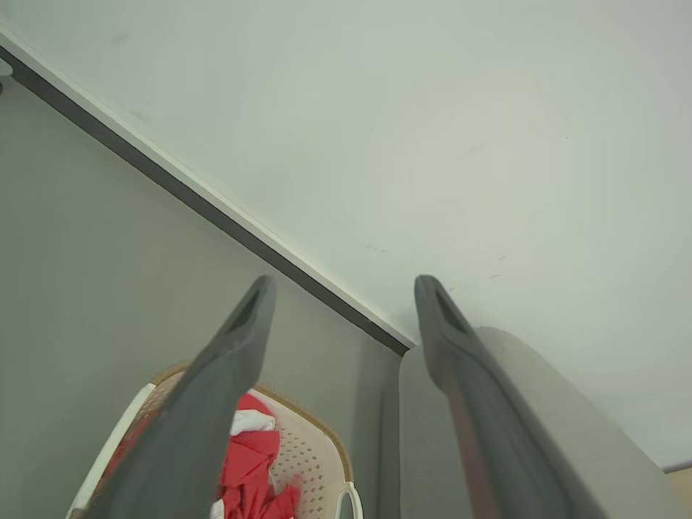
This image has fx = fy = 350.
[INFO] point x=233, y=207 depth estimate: 0.680 m
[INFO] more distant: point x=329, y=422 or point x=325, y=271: point x=325, y=271
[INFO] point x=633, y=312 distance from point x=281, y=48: 0.897 m
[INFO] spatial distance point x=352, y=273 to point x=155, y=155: 0.443 m
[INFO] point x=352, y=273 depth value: 0.759 m
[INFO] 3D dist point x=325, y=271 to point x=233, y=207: 0.231 m
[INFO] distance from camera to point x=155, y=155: 0.625 m
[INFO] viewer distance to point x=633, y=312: 0.761 m
